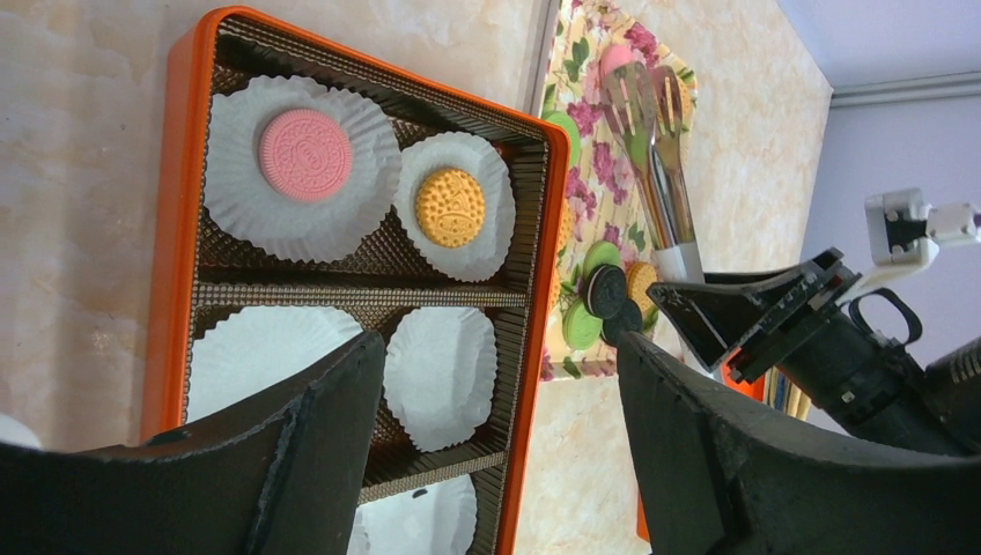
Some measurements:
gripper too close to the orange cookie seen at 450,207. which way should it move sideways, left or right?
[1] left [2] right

2

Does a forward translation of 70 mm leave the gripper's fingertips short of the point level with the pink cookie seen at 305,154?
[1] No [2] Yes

2

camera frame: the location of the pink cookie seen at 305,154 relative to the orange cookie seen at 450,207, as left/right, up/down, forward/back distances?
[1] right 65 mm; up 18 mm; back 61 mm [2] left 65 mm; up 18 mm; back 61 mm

2

